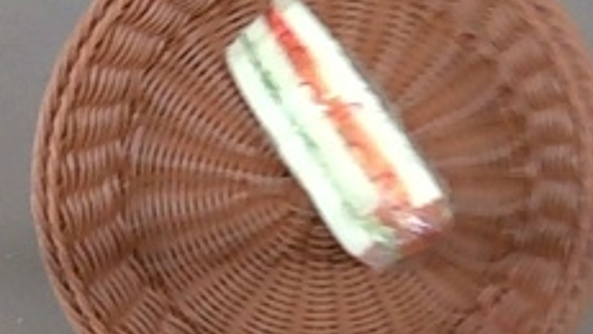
Operator: Which is narrower when measured in real life, the sandwich at (337, 129) or the basket at (163, 242)?
Robot: the sandwich
Operator: If the sandwich at (337, 129) stays put, which way does the basket at (163, 242) go to reach it, right or left?
Robot: right
Operator: Picture-wise, does getting the basket at (163, 242) to the sandwich at (337, 129) require moving it down or up?
Robot: up
